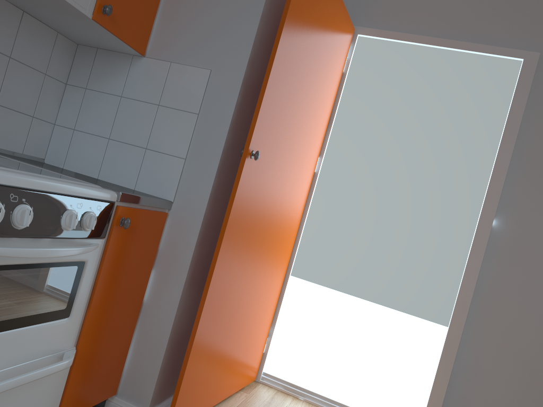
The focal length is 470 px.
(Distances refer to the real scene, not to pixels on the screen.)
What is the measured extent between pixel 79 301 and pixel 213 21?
119cm

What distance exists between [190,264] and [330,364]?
19.4 ft

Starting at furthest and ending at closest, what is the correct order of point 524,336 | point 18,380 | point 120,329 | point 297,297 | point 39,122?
point 297,297 → point 524,336 → point 39,122 → point 120,329 → point 18,380

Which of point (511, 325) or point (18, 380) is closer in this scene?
point (18, 380)

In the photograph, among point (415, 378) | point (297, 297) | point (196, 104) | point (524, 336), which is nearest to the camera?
point (196, 104)

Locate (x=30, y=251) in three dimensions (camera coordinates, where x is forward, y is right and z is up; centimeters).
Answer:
(116, -56, -13)

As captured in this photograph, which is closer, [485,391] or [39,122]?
[39,122]

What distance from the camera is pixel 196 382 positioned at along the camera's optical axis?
74.5 inches

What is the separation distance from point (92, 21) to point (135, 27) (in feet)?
0.71

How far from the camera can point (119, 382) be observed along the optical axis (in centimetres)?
187

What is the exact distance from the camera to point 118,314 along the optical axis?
1714 millimetres

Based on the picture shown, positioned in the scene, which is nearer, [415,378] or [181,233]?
[181,233]

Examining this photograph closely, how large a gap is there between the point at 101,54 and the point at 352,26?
1.34 m

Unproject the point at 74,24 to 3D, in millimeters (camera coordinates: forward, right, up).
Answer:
(1786, -695, 660)

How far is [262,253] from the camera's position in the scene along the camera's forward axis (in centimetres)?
220

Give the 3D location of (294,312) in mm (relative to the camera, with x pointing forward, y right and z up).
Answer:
(10080, 787, -2461)

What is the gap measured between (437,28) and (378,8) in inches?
13.5

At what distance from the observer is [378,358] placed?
827 cm

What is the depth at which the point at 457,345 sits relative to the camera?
232 centimetres

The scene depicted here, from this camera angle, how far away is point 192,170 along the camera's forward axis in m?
1.87

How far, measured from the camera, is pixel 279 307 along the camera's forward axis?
2.61 meters

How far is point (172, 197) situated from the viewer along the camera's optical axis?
187cm

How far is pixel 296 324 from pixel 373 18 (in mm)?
7307
